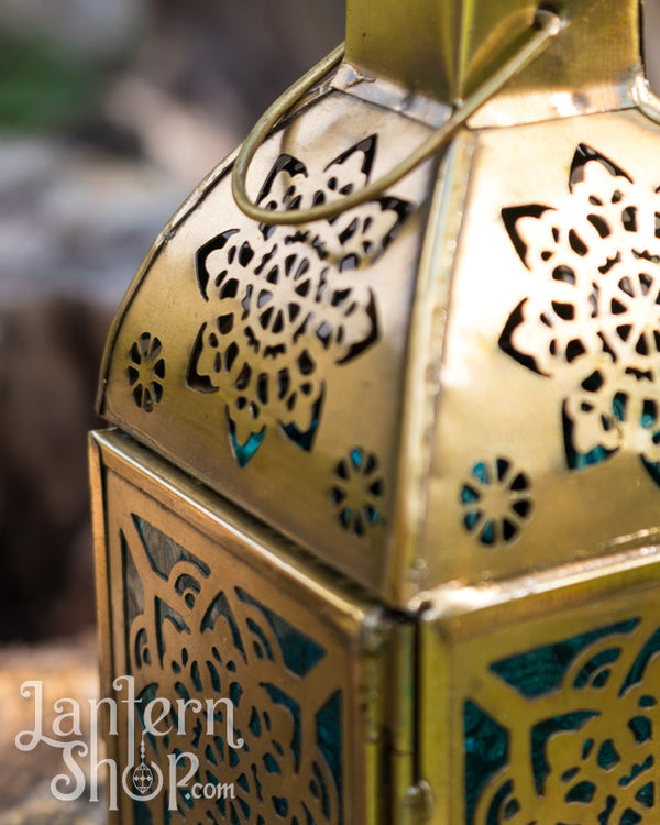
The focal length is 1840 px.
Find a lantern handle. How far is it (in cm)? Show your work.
Pixel: (399, 171)
Opposite edges: (234, 194), (564, 22)
Span in the image = sqrt((564 - 234)^2 + (194 - 22)^2) = 372 px
True span ≈ 6.9 cm
Distance = focal length * true span / span in the image = 1840 * 6.9 / 372 = 34.1 cm
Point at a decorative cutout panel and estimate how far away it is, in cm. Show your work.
Pixel: (286, 337)
Opposite edges: (264, 521), (326, 95)
Span in the image = sqrt((326 - 264)^2 + (521 - 95)^2) = 430 px
True span ≈ 8.1 cm
Distance = focal length * true span / span in the image = 1840 * 8.1 / 430 = 34.7 cm
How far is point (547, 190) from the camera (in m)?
0.34
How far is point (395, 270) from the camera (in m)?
0.33
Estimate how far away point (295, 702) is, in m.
0.34
